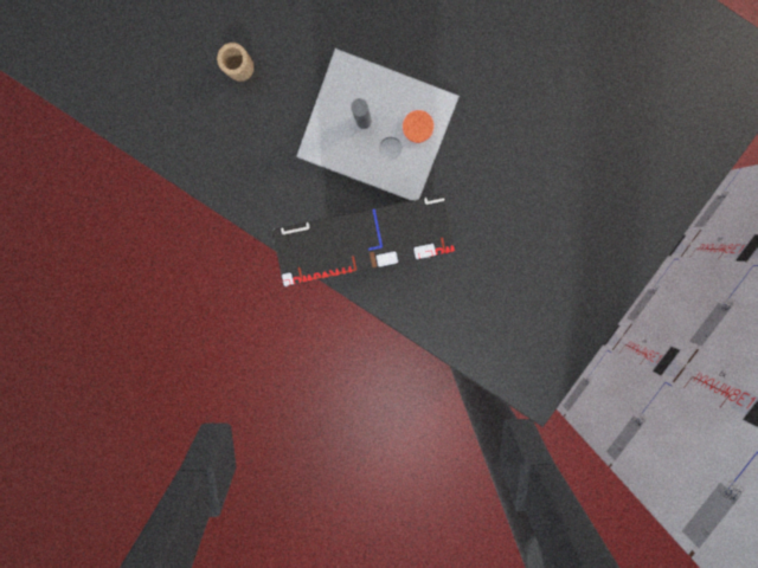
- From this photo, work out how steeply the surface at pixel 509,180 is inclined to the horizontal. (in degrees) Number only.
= 0
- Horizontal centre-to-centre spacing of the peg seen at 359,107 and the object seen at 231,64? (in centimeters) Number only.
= 15.6
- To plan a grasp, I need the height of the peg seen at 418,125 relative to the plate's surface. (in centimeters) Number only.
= 0.7
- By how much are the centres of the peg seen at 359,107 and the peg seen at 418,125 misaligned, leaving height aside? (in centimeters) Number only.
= 6.1
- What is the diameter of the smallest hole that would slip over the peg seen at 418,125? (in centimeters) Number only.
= 3.5
